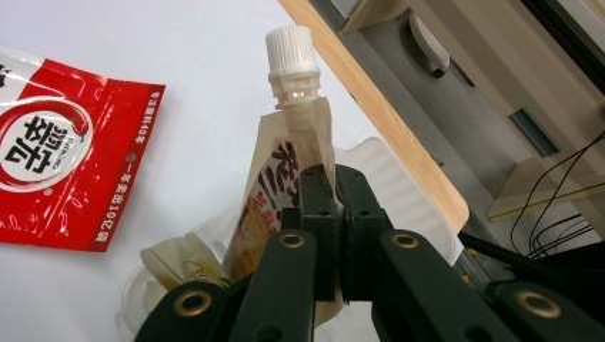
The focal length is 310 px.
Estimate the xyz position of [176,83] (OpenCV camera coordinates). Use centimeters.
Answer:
(-12.9, -9.0, 31.6)

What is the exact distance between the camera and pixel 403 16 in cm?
189.4

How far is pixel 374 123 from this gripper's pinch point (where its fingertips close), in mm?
369

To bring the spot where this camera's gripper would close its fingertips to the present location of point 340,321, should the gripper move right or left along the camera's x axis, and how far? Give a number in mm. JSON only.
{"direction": "right", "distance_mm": 27}

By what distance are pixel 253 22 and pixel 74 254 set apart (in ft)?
1.089

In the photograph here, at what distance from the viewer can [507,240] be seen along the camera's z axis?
4.708ft

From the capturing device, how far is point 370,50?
160.4 cm

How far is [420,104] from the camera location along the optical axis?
1.592m

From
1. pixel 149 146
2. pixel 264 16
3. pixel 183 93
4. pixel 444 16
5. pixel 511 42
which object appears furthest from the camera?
pixel 444 16

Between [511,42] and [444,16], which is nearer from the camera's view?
[511,42]

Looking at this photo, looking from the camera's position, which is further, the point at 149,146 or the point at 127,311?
the point at 149,146

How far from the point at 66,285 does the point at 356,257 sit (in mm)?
228

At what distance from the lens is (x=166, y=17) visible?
34.7cm

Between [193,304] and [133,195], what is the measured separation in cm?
23.0

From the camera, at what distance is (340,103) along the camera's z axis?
0.414 m

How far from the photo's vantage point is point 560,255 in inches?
40.72

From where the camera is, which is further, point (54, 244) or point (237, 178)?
point (237, 178)

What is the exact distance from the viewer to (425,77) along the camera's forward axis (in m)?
1.725

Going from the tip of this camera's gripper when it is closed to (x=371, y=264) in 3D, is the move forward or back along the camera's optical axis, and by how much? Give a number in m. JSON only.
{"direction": "back", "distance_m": 0.034}

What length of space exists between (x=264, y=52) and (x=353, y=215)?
14.10 inches

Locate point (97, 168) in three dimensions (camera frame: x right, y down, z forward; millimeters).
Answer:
(-161, -1, 244)

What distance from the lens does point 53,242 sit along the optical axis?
0.212 meters

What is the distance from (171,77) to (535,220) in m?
1.615

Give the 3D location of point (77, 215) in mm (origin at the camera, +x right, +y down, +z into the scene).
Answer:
(-163, 33, 224)

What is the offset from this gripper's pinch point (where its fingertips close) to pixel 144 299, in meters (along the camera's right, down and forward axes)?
(-0.124, 0.089, 0.114)

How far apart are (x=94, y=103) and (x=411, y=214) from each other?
0.305 m

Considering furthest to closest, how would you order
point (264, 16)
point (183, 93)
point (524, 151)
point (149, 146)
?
point (524, 151)
point (264, 16)
point (183, 93)
point (149, 146)
